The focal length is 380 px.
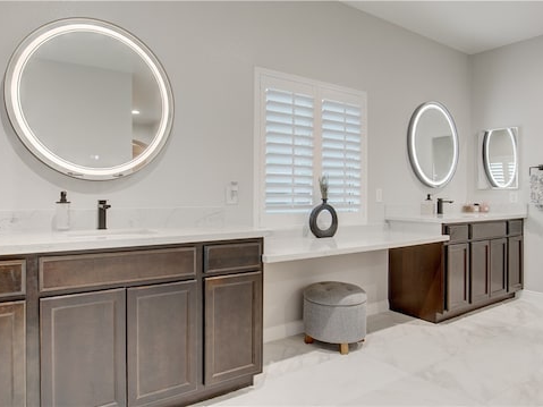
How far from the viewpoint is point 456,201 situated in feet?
15.5

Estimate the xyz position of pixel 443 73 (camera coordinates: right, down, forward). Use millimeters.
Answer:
(2000, -1526, 4606)

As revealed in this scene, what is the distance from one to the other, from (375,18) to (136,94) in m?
2.64

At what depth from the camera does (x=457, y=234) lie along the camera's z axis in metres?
3.63

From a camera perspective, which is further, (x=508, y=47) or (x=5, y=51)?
(x=508, y=47)

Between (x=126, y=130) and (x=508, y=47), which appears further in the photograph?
(x=508, y=47)

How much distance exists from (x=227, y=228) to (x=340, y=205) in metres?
1.45

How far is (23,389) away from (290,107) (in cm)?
257

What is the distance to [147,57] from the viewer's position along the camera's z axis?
7.85 ft

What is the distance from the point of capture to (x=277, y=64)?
307cm

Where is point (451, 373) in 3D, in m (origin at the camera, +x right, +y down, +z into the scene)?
(1.16, 1.10, 2.56)

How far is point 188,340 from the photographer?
78.2 inches

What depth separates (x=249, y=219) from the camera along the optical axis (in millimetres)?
2893

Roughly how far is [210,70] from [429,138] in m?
2.74

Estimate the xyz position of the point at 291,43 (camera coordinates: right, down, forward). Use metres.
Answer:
(0.16, -1.34, 3.18)

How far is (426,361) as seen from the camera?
2.74 metres

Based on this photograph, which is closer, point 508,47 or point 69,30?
point 69,30

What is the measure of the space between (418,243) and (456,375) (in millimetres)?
1023

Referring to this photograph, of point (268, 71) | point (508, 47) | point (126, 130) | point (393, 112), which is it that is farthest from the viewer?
point (508, 47)

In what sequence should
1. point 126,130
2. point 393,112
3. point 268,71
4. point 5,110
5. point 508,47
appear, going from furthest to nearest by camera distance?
point 508,47, point 393,112, point 268,71, point 126,130, point 5,110

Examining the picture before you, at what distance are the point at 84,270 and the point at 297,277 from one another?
1906 millimetres

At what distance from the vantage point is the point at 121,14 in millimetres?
2307

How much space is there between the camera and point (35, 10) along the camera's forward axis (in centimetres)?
203
